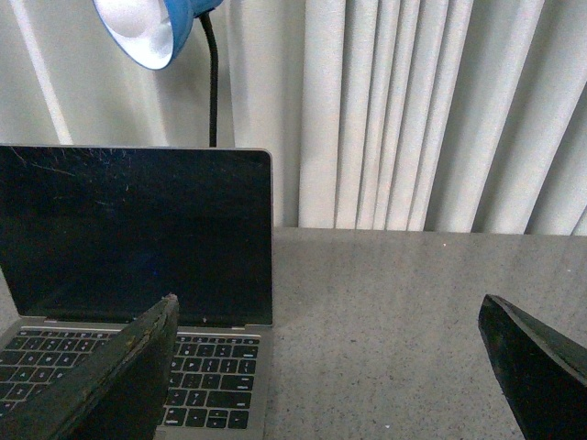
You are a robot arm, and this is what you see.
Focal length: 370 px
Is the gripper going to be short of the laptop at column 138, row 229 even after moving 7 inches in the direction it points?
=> Yes.
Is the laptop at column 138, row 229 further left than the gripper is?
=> Yes.
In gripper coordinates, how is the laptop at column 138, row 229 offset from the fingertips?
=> 6.7 inches to the left, then 4.8 inches down, then 9.7 inches forward.
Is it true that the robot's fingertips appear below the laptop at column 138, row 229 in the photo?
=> Yes.
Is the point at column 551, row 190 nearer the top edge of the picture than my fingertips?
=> Yes.
